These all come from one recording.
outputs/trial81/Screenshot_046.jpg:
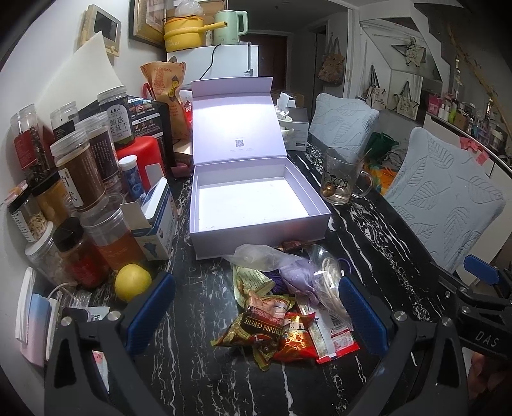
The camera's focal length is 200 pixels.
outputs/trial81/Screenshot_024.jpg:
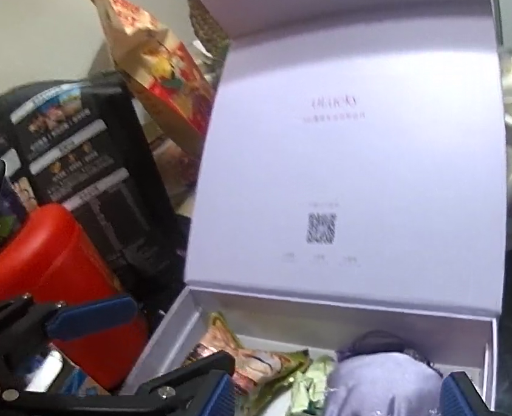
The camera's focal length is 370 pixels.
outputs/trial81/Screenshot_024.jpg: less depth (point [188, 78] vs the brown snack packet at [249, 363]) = brown snack packet at [249, 363]
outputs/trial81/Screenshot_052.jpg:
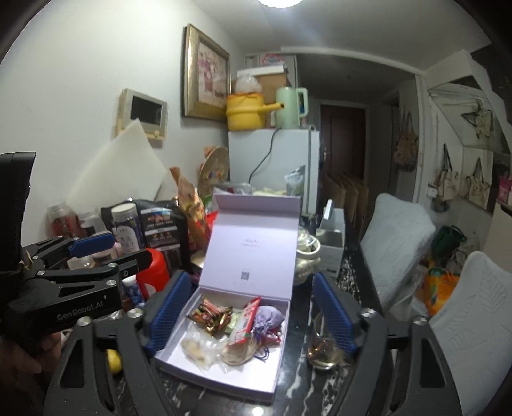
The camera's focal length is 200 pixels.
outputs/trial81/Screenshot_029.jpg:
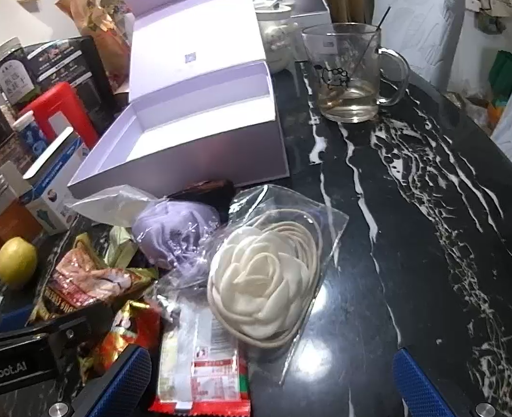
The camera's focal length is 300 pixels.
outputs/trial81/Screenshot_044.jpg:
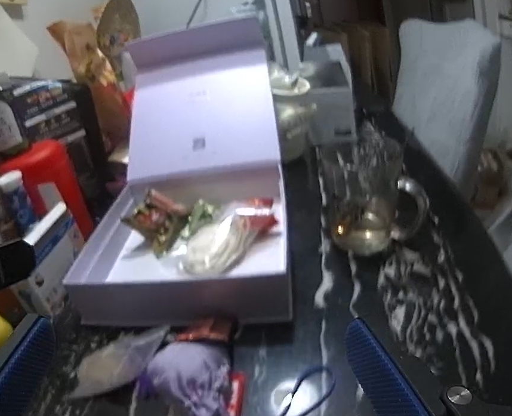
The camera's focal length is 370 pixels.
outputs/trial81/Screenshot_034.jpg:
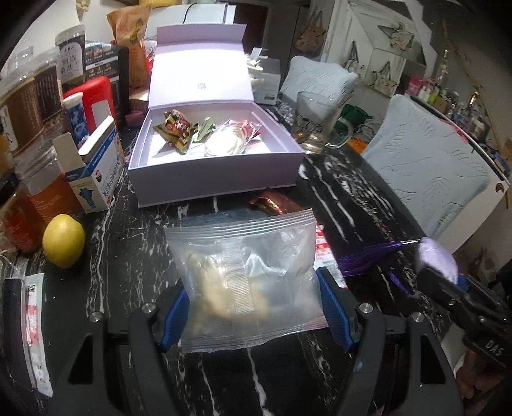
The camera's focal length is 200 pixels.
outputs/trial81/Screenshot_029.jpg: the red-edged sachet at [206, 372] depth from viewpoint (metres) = 0.142
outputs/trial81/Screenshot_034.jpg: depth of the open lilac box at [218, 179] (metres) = 0.233
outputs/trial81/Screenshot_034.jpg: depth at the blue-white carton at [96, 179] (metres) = 0.176
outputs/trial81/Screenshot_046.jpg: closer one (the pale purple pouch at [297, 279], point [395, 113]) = pale purple pouch at [297, 279]
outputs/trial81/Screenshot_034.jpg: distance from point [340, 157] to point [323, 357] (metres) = 0.378
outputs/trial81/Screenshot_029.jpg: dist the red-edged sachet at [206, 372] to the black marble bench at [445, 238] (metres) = 0.182
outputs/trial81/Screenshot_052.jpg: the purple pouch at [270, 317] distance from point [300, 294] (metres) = 0.174
